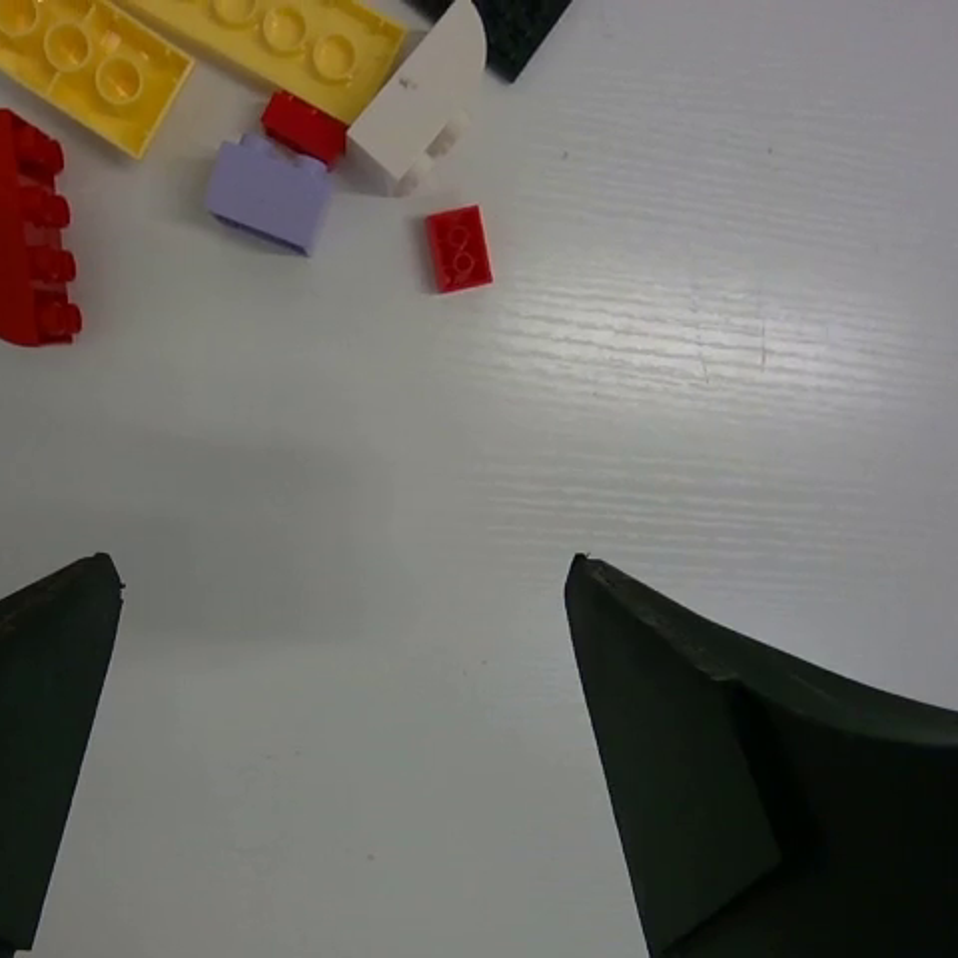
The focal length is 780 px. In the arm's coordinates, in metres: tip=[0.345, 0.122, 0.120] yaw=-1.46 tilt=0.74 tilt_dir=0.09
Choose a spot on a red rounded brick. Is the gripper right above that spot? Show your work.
Red rounded brick: at (8, 220)
Where the gripper would land: (345, 490)
Offset right in the picture ~ -0.091 m
Offset up in the picture ~ 0.082 m
Picture right, in the arm's axes = (cos(yaw), sin(yaw)) = (cos(-1.46), sin(-1.46)) = (0.111, -0.994)
Picture up, in the arm's axes = (-sin(yaw), cos(yaw)) = (0.994, 0.111)
Move = offset right * picture right + offset up * picture up = -0.091 * (0.111, -0.994) + 0.082 * (0.994, 0.111) = (0.071, 0.100) m
Goal = tip + move = (0.345, 0.122) + (0.071, 0.100) = (0.416, 0.222) m
Length of the move = sqrt(0.071**2 + 0.100**2) = 0.123 m
Lined up (within 0.02 m)? 0.123 >= 0.02, so no
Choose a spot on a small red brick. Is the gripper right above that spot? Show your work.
Small red brick: at (462, 250)
Where the gripper would land: (345, 490)
Offset right in the picture ~ 0.037 m
Offset up in the picture ~ 0.076 m
Picture right, in the arm's axes = (cos(yaw), sin(yaw)) = (cos(-1.46), sin(-1.46)) = (0.111, -0.994)
Picture up, in the arm's axes = (-sin(yaw), cos(yaw)) = (0.994, 0.111)
Move = offset right * picture right + offset up * picture up = 0.037 * (0.111, -0.994) + 0.076 * (0.994, 0.111) = (0.080, -0.028) m
Goal = tip + move = (0.345, 0.122) + (0.080, -0.028) = (0.425, 0.094) m
Length of the move = sqrt(0.080**2 + (-0.028)**2) = 0.085 m
Lined up (within 0.02 m)? 0.085 >= 0.02, so no
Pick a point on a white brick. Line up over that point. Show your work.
White brick: at (418, 98)
Where the gripper would land: (345, 490)
Offset right in the picture ~ 0.022 m
Offset up in the picture ~ 0.112 m
Picture right, in the arm's axes = (cos(yaw), sin(yaw)) = (cos(-1.46), sin(-1.46)) = (0.111, -0.994)
Picture up, in the arm's axes = (-sin(yaw), cos(yaw)) = (0.994, 0.111)
Move = offset right * picture right + offset up * picture up = 0.022 * (0.111, -0.994) + 0.112 * (0.994, 0.111) = (0.114, -0.009) m
Goal = tip + move = (0.345, 0.122) + (0.114, -0.009) = (0.459, 0.113) m
Length of the move = sqrt(0.114**2 + (-0.009)**2) = 0.114 m
Lined up already (within 0.02 m)? 0.114 >= 0.02, so no
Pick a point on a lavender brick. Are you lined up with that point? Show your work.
Lavender brick: at (272, 194)
Where the gripper would land: (345, 490)
Offset right in the picture ~ -0.019 m
Offset up in the picture ~ 0.088 m
Picture right, in the arm's axes = (cos(yaw), sin(yaw)) = (cos(-1.46), sin(-1.46)) = (0.111, -0.994)
Picture up, in the arm's axes = (-sin(yaw), cos(yaw)) = (0.994, 0.111)
Move = offset right * picture right + offset up * picture up = -0.019 * (0.111, -0.994) + 0.088 * (0.994, 0.111) = (0.085, 0.029) m
Goal = tip + move = (0.345, 0.122) + (0.085, 0.029) = (0.430, 0.151) m
Length of the move = sqrt(0.085**2 + 0.029**2) = 0.090 m
Lined up (within 0.02 m)? 0.090 >= 0.02, so no
